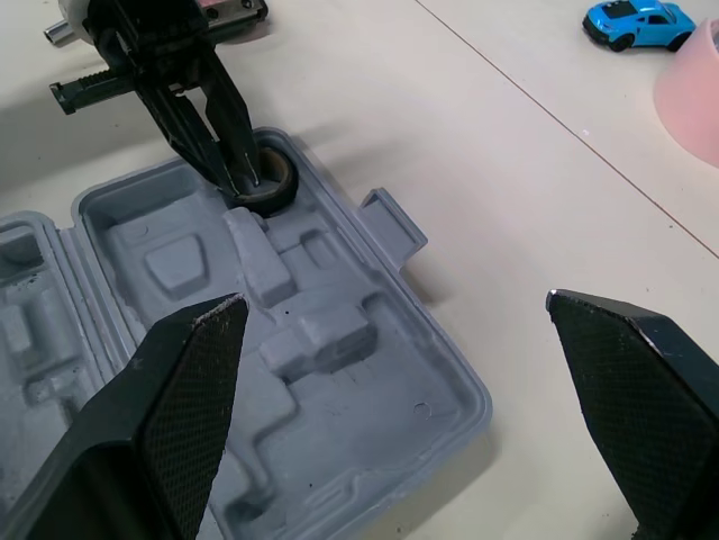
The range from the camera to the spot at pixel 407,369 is 20.1 centimeters.
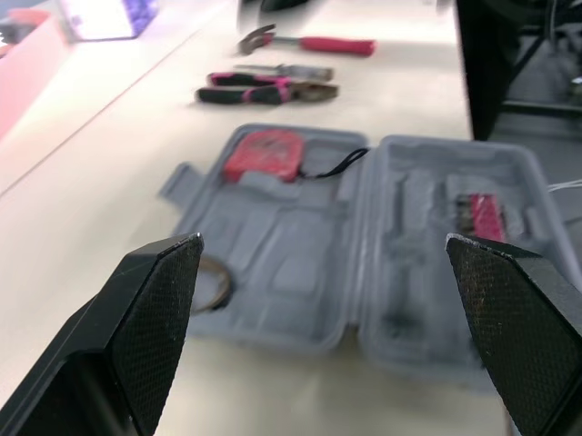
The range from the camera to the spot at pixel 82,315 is 6.2 centimeters.
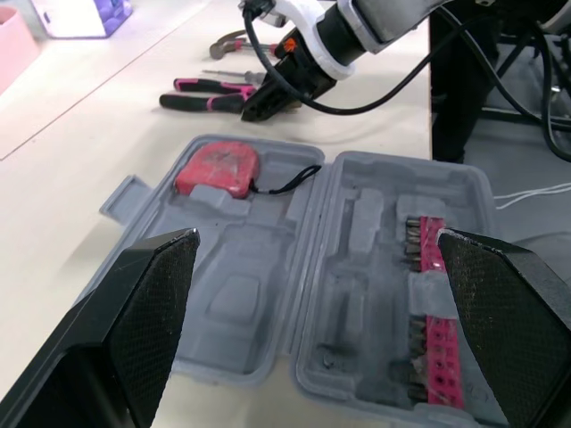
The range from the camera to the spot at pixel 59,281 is 23.5 centimeters.
